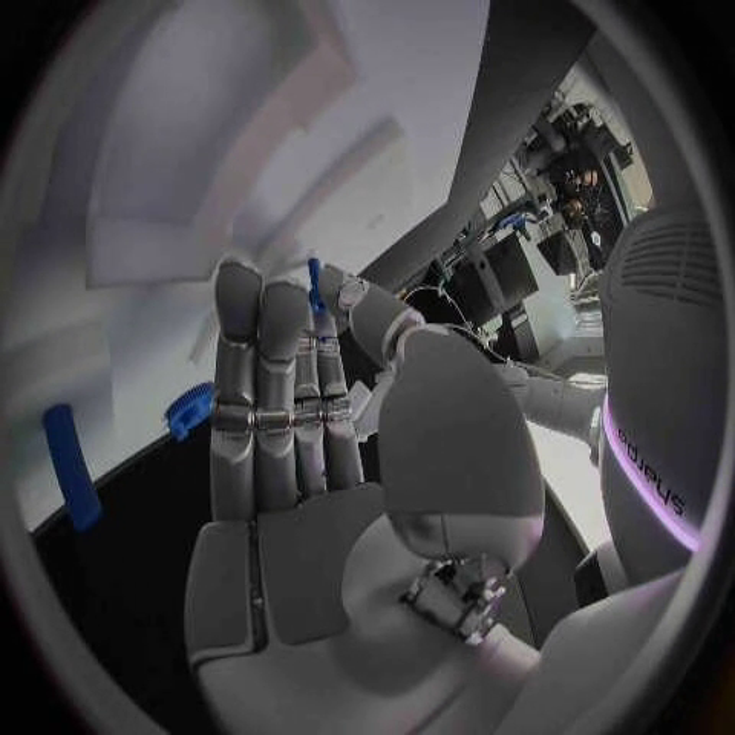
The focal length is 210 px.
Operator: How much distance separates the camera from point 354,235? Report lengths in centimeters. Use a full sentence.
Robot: The depth of point 354,235 is 14.2 centimeters.
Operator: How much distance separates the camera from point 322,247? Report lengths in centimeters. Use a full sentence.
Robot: The depth of point 322,247 is 12.7 centimeters.
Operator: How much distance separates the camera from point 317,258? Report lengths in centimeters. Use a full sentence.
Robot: The depth of point 317,258 is 13.7 centimeters.
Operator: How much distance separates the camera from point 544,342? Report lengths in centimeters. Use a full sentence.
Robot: The depth of point 544,342 is 238.9 centimeters.
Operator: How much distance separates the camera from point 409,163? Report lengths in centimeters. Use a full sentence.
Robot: The depth of point 409,163 is 9.8 centimeters.
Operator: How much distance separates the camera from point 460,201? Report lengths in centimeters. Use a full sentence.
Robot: The depth of point 460,201 is 22.4 centimeters.
